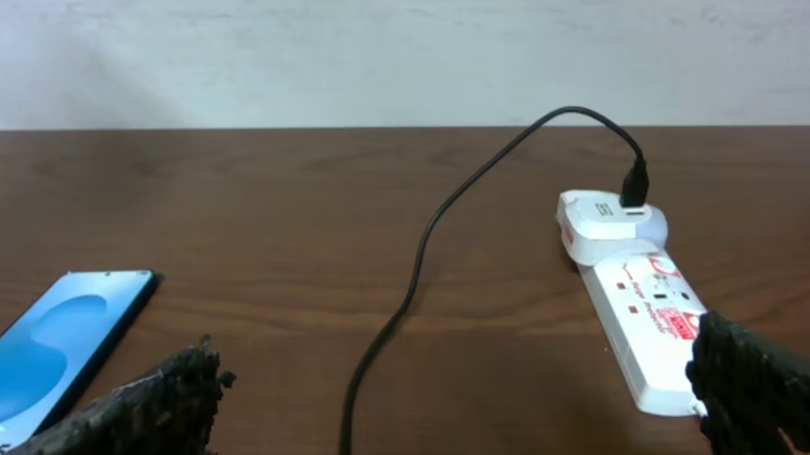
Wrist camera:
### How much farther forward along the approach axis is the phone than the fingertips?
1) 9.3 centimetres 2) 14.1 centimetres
2)

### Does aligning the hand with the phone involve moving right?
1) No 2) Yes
1)

